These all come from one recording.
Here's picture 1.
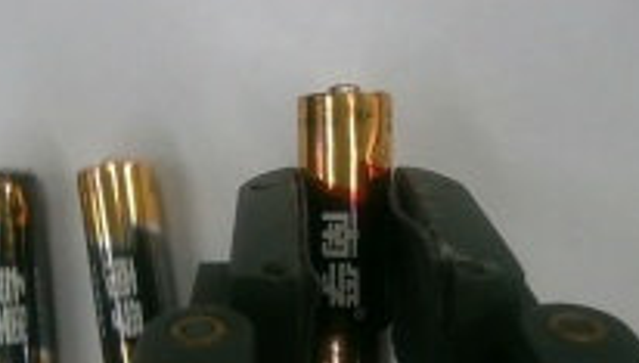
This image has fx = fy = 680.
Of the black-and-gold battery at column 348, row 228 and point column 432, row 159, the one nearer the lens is the black-and-gold battery at column 348, row 228.
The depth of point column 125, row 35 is 13.4 cm.
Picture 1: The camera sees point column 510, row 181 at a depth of 12.5 cm.
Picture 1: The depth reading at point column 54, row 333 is 13.1 cm.
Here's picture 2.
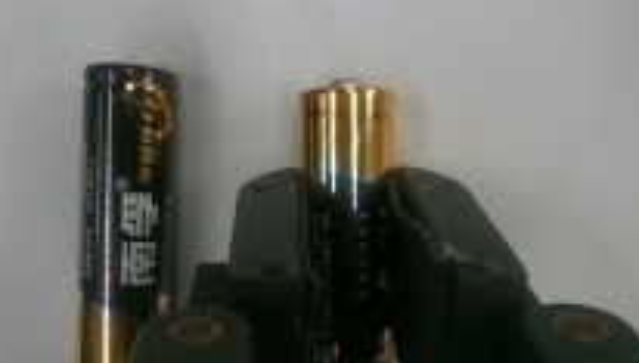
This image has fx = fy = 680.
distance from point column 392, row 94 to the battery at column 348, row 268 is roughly 3.0 cm
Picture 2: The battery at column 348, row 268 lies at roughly 9.5 cm from the camera.
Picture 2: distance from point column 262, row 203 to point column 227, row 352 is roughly 2.7 cm
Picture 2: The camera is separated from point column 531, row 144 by 11.0 cm.
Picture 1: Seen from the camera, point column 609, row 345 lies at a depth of 7.0 cm.
